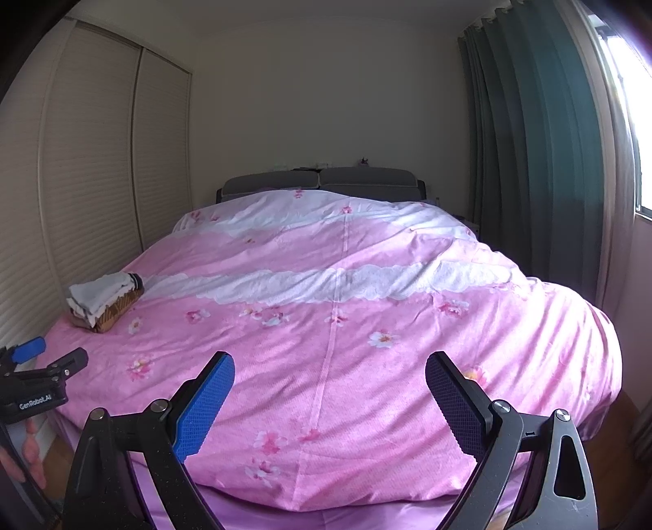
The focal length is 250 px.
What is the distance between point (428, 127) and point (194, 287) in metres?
2.474

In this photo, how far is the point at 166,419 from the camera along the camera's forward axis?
0.061m

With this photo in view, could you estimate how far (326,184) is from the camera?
6.801ft

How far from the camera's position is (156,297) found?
0.625 metres

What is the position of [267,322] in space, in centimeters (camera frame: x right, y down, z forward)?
(-13.4, 9.1, 52.7)

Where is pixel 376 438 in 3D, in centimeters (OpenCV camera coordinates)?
(6.1, 20.7, 27.8)

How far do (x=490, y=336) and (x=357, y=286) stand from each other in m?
0.331

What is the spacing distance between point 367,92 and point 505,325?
2.443m

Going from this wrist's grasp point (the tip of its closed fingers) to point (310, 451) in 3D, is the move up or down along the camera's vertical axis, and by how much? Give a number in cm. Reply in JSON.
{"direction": "down", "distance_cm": 18.4}

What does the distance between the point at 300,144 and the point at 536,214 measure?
208.7cm

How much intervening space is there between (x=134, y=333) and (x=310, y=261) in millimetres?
528

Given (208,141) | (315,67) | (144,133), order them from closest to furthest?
(144,133) < (315,67) < (208,141)

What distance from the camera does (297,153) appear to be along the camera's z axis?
2.168m

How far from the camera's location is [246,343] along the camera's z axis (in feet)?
1.494

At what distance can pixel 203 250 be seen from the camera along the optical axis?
842 millimetres

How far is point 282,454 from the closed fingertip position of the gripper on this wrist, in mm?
242

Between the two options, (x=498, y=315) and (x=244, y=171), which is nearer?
(x=498, y=315)

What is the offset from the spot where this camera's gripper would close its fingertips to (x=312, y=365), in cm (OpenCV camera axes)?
(-2.9, 10.6, 27.5)

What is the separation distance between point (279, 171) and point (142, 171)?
121.4 cm

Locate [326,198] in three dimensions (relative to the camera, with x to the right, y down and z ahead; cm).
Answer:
(-1.5, -35.8, 106.0)

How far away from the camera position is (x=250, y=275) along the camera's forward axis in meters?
0.688

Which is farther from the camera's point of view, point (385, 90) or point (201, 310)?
point (385, 90)

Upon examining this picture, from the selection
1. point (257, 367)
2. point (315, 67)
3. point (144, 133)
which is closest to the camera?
point (257, 367)

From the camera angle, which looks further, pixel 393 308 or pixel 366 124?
pixel 366 124

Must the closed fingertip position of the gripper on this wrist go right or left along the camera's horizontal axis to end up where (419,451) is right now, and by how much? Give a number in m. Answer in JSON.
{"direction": "right", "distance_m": 0.116}

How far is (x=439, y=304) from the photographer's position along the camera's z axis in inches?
20.59

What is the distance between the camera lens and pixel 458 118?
1958 millimetres
